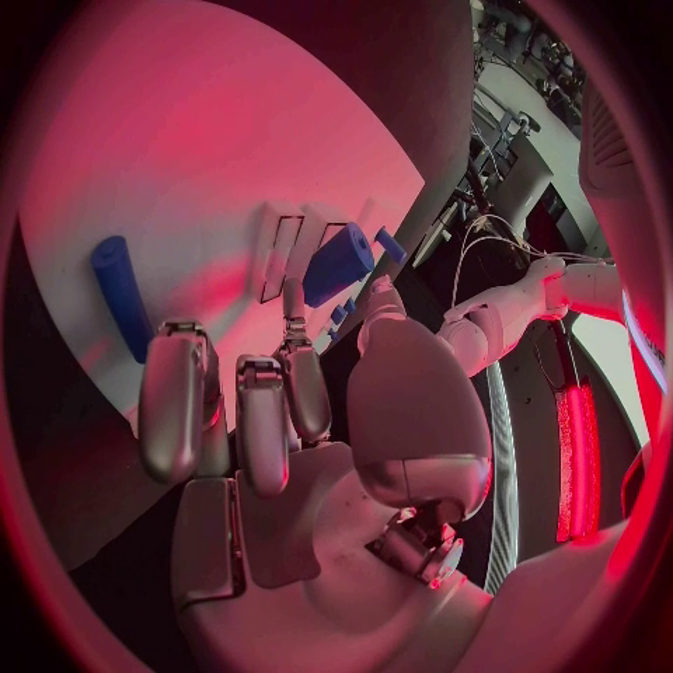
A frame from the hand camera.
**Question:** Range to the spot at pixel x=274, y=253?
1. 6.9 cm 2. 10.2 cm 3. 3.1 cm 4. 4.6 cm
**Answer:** 2

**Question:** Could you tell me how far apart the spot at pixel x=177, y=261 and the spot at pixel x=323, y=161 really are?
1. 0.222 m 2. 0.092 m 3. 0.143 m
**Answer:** 2

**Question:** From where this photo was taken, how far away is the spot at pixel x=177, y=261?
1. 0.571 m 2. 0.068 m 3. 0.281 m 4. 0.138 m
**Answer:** 2

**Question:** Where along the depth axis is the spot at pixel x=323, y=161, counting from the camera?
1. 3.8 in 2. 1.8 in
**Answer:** 1

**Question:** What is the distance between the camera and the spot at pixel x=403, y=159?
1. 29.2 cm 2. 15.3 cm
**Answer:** 2

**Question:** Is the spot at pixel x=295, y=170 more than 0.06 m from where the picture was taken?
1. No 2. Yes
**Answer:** 2

